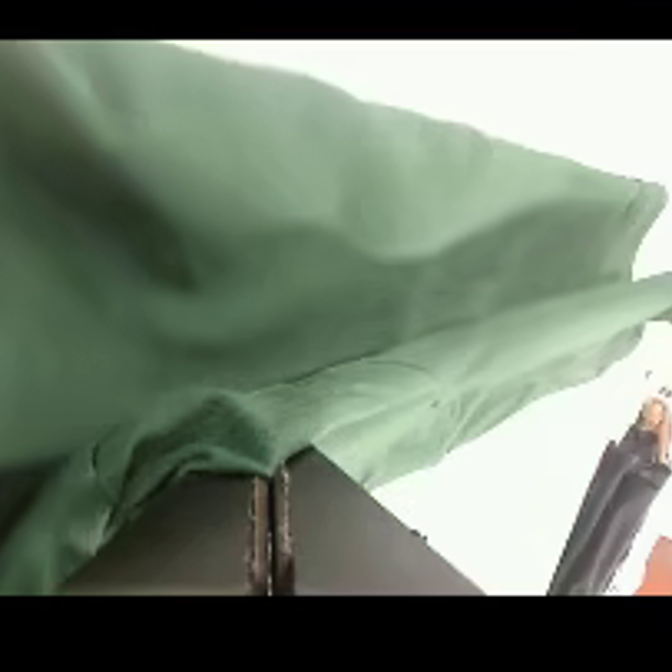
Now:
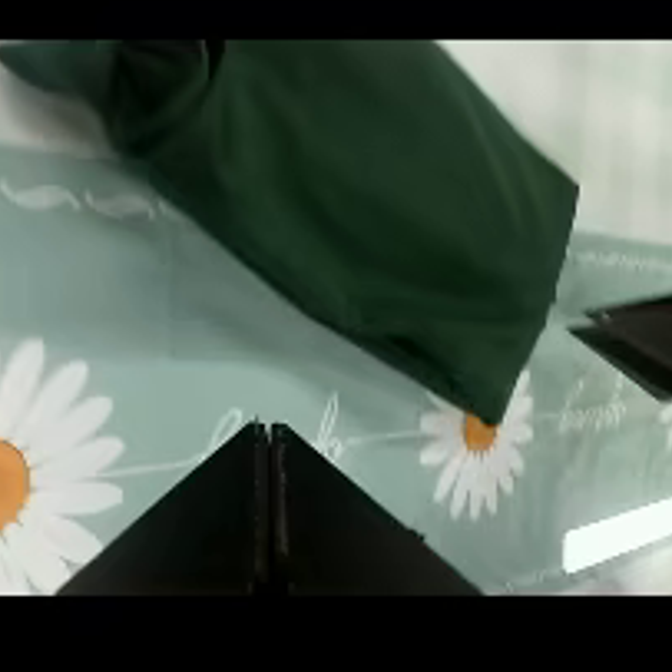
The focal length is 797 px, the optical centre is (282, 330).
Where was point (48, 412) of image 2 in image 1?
out of view
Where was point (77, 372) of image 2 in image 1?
out of view
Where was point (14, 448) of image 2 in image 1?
out of view
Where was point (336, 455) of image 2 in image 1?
out of view
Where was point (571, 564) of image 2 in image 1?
out of view
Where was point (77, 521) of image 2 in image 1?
out of view
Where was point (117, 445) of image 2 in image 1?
out of view
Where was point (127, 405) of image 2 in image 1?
out of view
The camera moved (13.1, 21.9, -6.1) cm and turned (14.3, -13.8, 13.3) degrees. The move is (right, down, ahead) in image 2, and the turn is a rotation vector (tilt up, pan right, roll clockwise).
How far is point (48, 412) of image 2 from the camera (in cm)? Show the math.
Same point in image 1: out of view, so can't triangulate
Estimated depth ≈ 31.0 cm
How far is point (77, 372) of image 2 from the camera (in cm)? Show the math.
Same point in image 1: out of view, so can't triangulate
Estimated depth ≈ 31.8 cm
